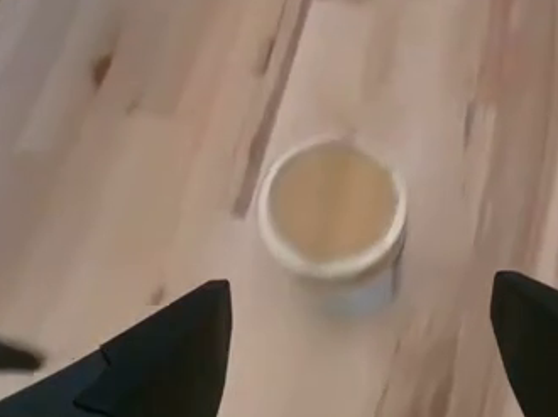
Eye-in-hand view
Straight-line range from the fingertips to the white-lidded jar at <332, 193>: 0.114m.
